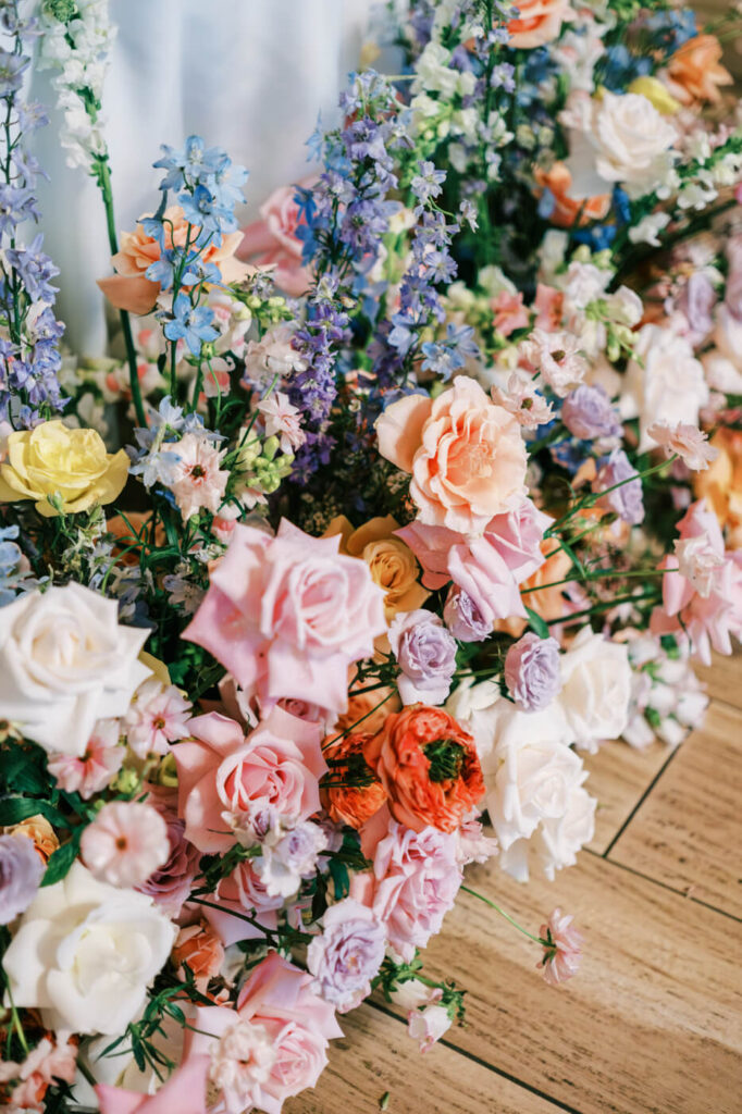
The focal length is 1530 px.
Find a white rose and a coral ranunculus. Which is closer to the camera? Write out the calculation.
White rose: pixel (663, 382), depth: about 113.7 cm
Coral ranunculus: pixel (427, 768), depth: about 80.1 cm
Compare the depths: 80.1 < 113.7
Answer: coral ranunculus
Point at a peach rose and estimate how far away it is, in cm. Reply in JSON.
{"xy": [456, 455], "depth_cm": 83.7}
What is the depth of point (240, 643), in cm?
74.6
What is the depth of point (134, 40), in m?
0.981
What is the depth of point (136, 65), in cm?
99.2
